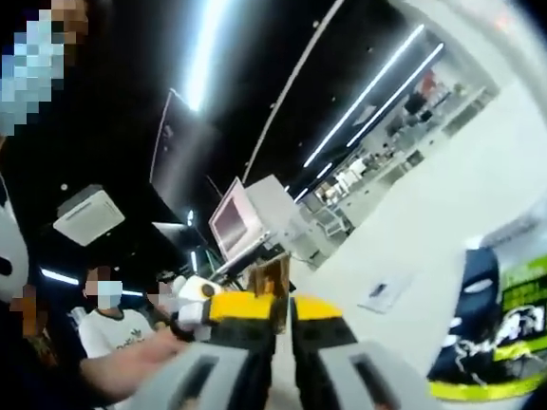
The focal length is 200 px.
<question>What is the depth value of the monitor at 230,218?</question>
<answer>I'd estimate 32.3 in.</answer>
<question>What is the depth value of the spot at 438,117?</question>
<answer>I'd estimate 120.3 in.</answer>
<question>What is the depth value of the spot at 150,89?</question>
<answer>I'd estimate 62.2 in.</answer>
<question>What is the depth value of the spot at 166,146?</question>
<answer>I'd estimate 31.4 in.</answer>
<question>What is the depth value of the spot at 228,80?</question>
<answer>I'd estimate 84.3 in.</answer>
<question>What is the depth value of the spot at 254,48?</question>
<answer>I'd estimate 73.0 in.</answer>
